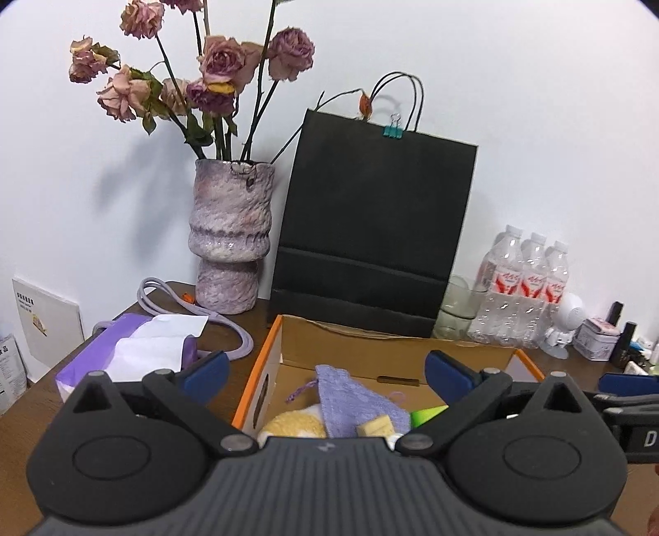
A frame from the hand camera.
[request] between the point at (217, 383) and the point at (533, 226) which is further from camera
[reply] the point at (533, 226)
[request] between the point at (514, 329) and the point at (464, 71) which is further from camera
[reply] the point at (514, 329)
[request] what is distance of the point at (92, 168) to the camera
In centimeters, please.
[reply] ~53.1cm
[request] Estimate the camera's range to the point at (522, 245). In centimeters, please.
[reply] ~51.5cm
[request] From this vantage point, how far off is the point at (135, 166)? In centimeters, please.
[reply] ~52.7cm
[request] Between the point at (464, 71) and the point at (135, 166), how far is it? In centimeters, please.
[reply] ~67.8cm
